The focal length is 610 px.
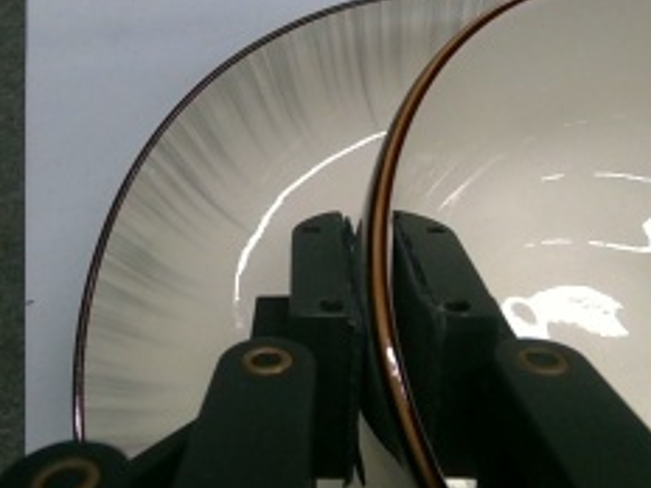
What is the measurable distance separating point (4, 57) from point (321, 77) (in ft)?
2.81

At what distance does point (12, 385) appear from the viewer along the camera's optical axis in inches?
26.62

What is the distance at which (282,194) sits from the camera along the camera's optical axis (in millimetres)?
148

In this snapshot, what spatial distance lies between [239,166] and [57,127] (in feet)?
0.18

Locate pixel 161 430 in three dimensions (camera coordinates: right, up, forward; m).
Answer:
(-0.031, -0.035, 0.114)

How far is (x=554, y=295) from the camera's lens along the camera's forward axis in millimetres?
138

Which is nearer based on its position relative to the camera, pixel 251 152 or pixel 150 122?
pixel 251 152

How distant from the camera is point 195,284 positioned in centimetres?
13.4

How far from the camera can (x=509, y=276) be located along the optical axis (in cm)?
13.7

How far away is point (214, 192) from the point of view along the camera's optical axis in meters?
0.14

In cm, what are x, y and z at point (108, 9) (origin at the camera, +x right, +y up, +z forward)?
(-6.4, 6.9, 17.5)

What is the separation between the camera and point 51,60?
0.17 meters

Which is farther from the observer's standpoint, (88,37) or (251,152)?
(88,37)

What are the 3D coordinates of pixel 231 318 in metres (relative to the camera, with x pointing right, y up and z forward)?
(-0.021, -0.016, 0.135)

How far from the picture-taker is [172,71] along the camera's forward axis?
0.17 metres

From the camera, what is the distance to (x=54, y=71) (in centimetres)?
16.5

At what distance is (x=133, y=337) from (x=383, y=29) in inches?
3.67

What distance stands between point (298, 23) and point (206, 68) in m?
0.04

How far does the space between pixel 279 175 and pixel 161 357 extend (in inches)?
2.01

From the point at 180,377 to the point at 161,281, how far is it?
20mm
